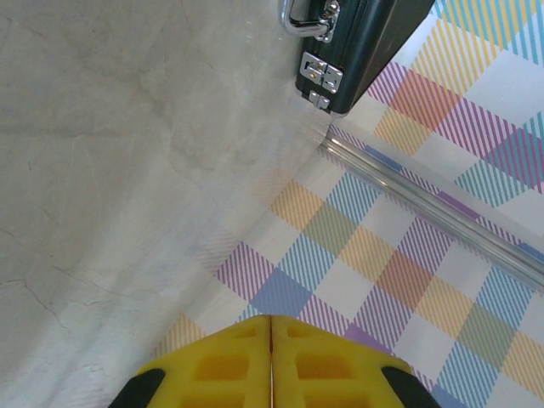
How far back from the lens is the spot at (409, 252)? (Unit: millimeters) Answer in a sentence.
Answer: The camera is 677mm from the spot at (409, 252).
Depth estimate for the spot at (299, 175), please. (Unit: millimeters) Answer in a sentence.
Answer: That's 732mm.
What's the depth to the spot at (126, 314)? (Unit: millimeters) Tell me briefly.
Answer: Roughly 342mm.
How far is the spot at (518, 39) from me, looking through this camera? (Unit: millimeters) Answer in a sentence.
Answer: I'd say 385mm.
